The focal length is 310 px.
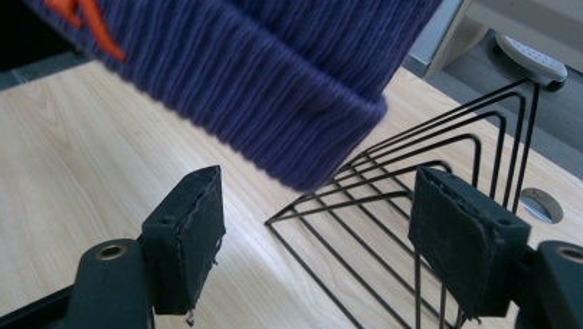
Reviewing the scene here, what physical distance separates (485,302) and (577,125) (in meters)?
1.76

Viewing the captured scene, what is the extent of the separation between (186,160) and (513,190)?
400 millimetres

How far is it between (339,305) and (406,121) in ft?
0.90

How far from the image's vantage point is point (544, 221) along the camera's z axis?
36.1cm

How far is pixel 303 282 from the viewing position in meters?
0.29

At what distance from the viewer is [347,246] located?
1.043 ft

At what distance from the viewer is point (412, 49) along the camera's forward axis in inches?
56.58

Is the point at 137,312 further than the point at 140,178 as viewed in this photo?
No

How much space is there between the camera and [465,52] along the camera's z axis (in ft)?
5.33

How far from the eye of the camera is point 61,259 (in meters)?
0.28

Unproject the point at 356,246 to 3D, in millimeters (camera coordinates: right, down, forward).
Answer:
(66, 84, 319)

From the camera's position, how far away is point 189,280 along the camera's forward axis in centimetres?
7.1

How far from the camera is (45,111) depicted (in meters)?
0.39

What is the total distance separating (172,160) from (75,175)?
3.97 inches

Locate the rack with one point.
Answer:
(418, 160)

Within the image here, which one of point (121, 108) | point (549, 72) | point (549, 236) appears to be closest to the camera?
point (549, 236)

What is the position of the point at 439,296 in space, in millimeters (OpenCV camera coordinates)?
(141, 126, 295)

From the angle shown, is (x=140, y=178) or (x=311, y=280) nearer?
(x=311, y=280)
